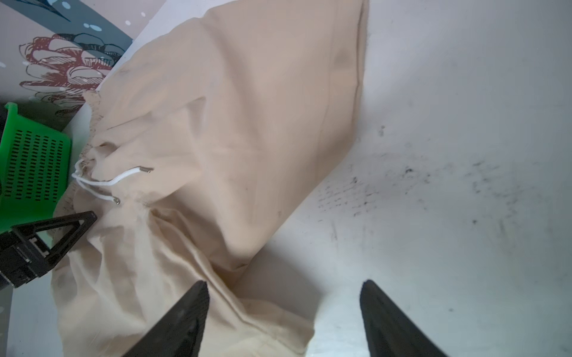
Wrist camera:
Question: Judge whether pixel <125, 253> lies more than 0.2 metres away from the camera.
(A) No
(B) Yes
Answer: (B)

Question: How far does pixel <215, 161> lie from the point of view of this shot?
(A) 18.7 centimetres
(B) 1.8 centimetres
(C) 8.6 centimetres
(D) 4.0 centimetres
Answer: (A)

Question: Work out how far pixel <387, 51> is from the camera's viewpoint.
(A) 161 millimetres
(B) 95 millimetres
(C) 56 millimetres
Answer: (A)

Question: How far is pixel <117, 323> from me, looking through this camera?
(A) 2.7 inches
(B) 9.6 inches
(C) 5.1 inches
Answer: (B)

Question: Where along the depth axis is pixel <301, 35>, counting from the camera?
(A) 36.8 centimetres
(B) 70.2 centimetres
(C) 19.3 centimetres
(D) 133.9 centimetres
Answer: (C)

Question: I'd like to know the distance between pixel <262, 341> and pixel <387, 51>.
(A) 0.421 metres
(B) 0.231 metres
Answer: (B)

